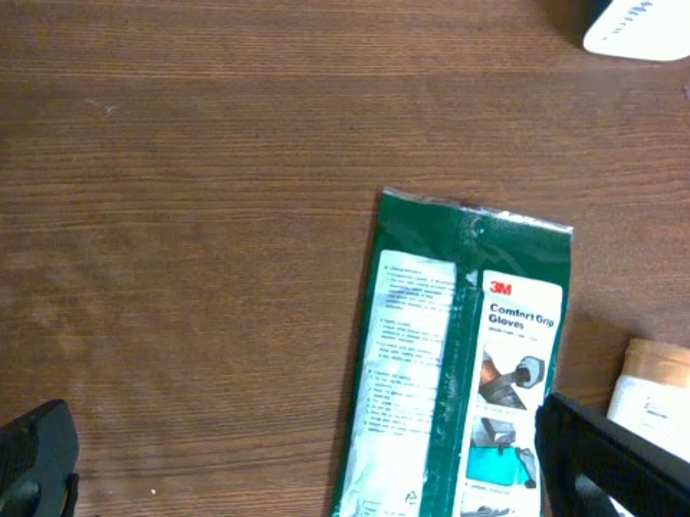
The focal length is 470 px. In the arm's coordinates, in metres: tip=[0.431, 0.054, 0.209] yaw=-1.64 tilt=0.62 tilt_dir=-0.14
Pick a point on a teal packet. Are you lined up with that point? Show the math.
Teal packet: at (469, 266)
Where the gripper would land, going straight down: (289, 363)
Gap right in the picture ~ 0.121 m
Gap up in the picture ~ 0.066 m
Picture right, in the arm's axes = (cos(yaw), sin(yaw)) = (cos(-1.64), sin(-1.64)) = (-0.069, -0.998)
Picture up, in the arm's axes = (-sin(yaw), cos(yaw)) = (0.998, -0.069)
Move = gap right * picture right + gap up * picture up = 0.121 * (-0.069, -0.998) + 0.066 * (0.998, -0.069) = (0.058, -0.125) m
Target = tip + move = (0.431, 0.054) + (0.058, -0.125) = (0.489, -0.071) m
Length of the move = sqrt(0.058**2 + (-0.125)**2) = 0.138 m
Lined up (within 0.02 m)? 0.138 >= 0.02, so no
